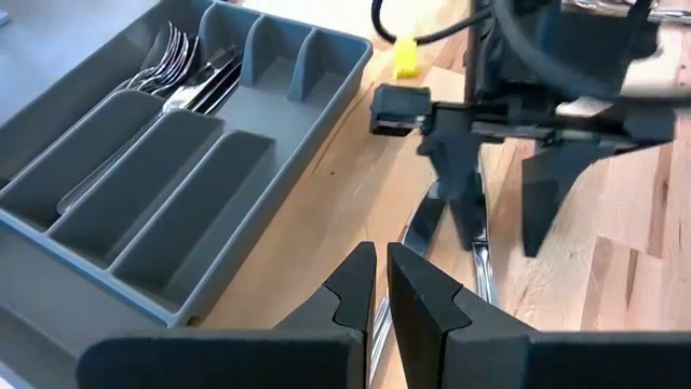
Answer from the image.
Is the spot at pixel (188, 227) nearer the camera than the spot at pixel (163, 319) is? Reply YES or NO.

NO.

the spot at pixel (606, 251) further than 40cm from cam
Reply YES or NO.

NO.

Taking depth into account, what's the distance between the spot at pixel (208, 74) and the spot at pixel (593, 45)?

32.3cm.

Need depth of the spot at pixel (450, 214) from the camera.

27.1cm.

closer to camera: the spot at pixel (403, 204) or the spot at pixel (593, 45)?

The spot at pixel (593, 45).

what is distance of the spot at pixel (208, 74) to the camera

35.2cm.

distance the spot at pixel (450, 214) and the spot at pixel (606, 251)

11.2cm.

